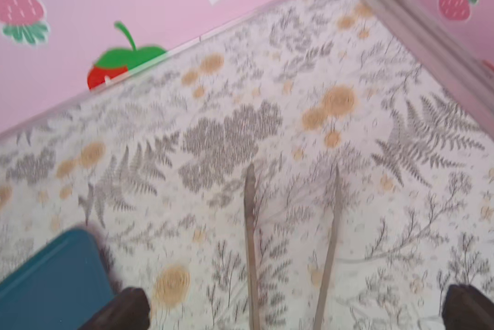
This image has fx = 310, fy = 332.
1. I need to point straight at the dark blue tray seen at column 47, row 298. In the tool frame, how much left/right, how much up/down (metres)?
left 0.284, then down 0.230
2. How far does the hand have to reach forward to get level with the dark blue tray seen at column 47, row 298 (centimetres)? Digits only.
17.5
